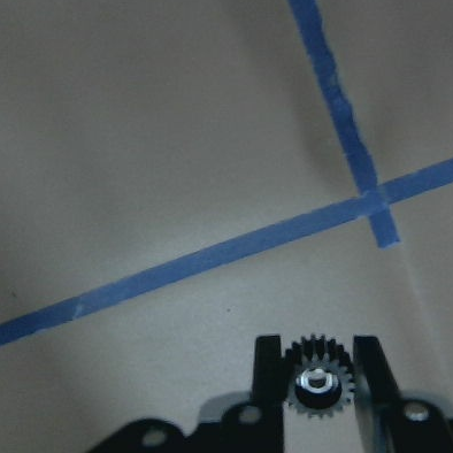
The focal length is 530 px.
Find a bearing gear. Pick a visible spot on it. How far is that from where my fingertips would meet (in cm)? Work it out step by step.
Where the fingertips would meet: at (316, 369), depth ≈ 16.0 cm
Bearing gear: at (322, 377), depth ≈ 15.9 cm
Ahead = object depth - fingertip depth = 15.9 - 16.0 = -0.1 cm
Right of the fingertips ≈ 0.2 cm
Down from the fingertips ≈ 0.2 cm
Straight-line distance = √(ahead² + right² + down²) = √((-0.1)² + 0.2² + 0.2²) = 0.3 cm
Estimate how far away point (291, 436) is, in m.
0.254
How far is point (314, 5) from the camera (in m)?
0.206
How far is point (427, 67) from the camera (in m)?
0.211
